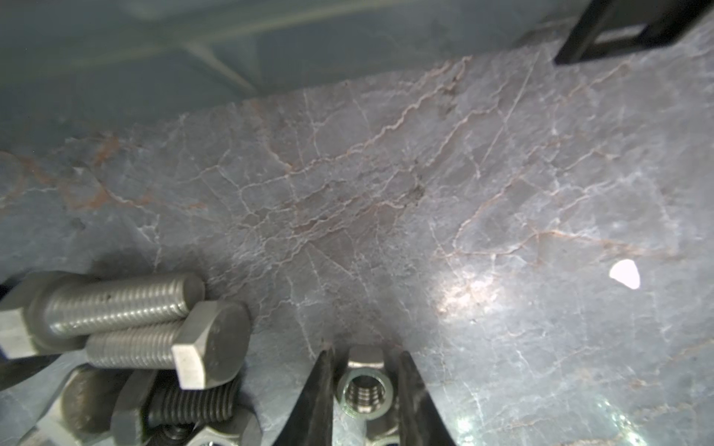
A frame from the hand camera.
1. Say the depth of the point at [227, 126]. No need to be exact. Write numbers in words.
Eight centimetres
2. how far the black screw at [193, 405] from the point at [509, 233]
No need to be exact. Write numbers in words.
Twelve centimetres
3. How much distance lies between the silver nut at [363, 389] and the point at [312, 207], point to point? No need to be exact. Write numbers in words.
Seven centimetres
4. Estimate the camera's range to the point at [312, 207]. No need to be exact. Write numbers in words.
Nine centimetres
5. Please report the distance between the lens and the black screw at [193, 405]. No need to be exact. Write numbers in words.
Nine centimetres
